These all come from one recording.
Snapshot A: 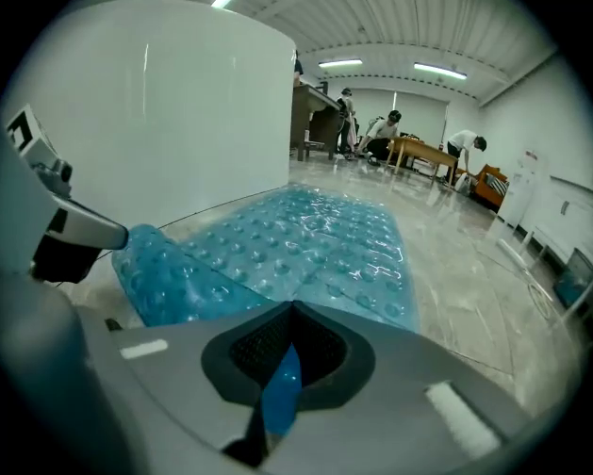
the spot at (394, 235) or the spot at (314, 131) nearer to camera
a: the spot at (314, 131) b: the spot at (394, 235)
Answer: b
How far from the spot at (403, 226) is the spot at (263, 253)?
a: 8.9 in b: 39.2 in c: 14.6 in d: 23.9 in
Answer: c
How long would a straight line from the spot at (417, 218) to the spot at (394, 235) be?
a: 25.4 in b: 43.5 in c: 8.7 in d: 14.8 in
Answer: c
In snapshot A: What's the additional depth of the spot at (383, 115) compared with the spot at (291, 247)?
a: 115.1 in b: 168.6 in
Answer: a
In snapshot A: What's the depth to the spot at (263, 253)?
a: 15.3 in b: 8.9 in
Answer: b
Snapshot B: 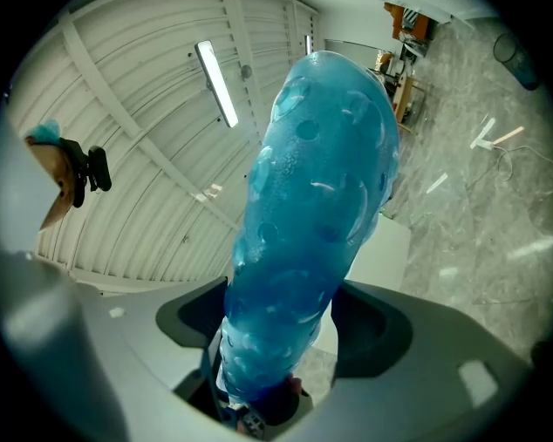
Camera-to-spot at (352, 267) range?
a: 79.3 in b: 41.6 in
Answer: b
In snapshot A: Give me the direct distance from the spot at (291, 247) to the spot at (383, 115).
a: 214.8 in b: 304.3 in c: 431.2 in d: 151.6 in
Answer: a
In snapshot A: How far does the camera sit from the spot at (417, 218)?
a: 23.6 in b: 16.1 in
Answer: b
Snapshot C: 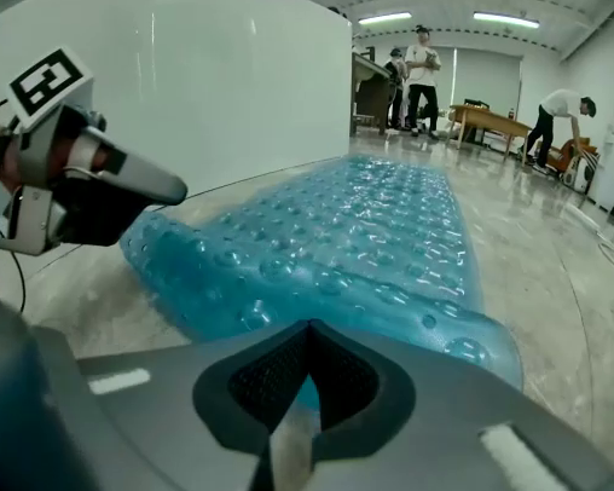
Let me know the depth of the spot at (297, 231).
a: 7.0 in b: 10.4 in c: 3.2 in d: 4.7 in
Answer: b
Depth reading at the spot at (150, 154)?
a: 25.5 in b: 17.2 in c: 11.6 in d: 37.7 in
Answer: c
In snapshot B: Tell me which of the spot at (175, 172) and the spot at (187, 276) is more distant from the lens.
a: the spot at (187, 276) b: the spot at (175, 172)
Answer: a
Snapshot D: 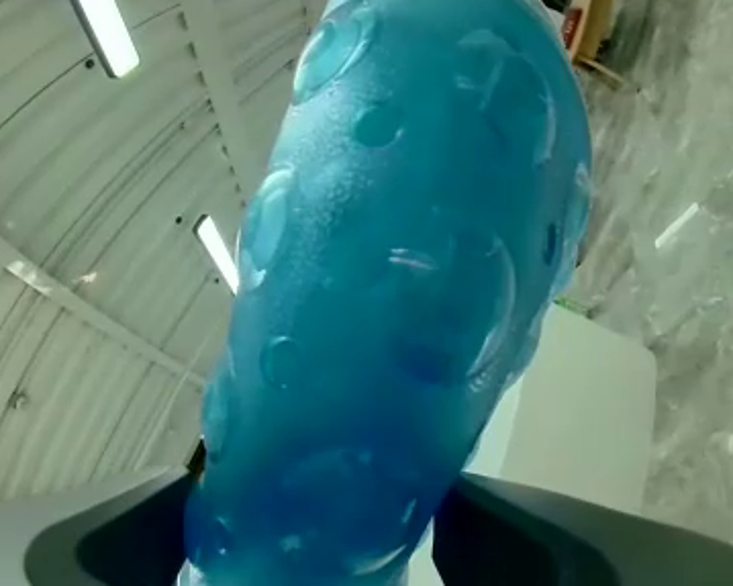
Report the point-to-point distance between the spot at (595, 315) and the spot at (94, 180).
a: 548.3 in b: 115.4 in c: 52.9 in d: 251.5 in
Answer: b
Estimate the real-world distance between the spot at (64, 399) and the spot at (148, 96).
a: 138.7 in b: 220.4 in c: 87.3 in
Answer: c
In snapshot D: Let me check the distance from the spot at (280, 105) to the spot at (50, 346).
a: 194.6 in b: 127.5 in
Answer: b
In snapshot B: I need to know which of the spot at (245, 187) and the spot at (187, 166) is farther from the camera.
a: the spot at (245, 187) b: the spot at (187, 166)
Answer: a
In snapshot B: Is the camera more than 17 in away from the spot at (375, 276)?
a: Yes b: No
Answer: a
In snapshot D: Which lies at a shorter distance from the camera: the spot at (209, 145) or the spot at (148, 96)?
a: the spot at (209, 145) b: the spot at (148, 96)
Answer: b
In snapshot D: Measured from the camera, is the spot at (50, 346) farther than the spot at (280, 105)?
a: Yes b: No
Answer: b
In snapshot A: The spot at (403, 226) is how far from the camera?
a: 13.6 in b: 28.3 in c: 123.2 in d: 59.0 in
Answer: a
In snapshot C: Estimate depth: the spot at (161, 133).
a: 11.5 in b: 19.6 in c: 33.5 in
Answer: a
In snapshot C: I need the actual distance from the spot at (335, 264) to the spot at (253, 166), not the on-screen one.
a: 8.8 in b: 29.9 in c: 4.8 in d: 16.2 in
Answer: d
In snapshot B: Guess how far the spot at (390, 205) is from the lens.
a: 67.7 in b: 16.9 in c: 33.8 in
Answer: a
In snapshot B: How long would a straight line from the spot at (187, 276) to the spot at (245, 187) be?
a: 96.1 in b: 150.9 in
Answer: a
